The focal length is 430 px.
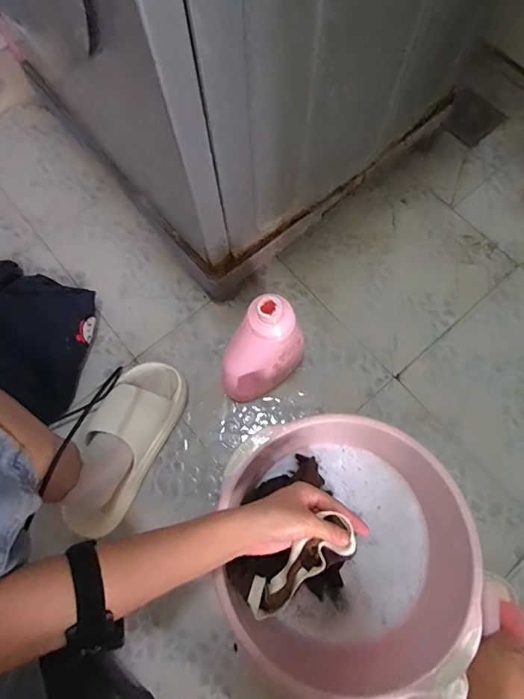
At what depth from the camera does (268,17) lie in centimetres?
34.2

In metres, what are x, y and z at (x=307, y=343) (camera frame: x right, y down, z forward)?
(0.076, -0.010, 0.709)

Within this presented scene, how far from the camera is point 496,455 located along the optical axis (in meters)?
0.651

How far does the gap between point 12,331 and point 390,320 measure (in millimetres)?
623

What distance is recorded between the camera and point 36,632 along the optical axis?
0.313 metres

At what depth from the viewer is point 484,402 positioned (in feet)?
2.183

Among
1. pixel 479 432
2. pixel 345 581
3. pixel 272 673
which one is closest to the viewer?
pixel 272 673

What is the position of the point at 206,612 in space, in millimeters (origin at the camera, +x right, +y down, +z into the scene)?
(-79, 374, 610)

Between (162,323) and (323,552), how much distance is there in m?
0.442

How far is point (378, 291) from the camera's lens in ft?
2.421

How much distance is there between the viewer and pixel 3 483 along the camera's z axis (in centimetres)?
31.8

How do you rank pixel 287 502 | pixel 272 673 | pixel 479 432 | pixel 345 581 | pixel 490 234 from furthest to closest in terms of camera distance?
1. pixel 490 234
2. pixel 479 432
3. pixel 345 581
4. pixel 272 673
5. pixel 287 502

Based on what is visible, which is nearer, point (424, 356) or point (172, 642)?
point (172, 642)

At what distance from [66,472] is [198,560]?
201mm

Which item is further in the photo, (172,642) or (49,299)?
(49,299)

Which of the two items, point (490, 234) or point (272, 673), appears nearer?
point (272, 673)

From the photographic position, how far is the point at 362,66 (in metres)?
0.478

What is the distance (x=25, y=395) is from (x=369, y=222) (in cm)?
65.1

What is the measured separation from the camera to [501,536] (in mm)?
627

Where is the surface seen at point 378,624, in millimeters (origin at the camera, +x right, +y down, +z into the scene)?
(153, 362, 566)

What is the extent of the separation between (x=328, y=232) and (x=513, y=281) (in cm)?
32.8

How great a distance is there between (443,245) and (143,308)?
0.539m

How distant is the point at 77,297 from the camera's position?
714 mm
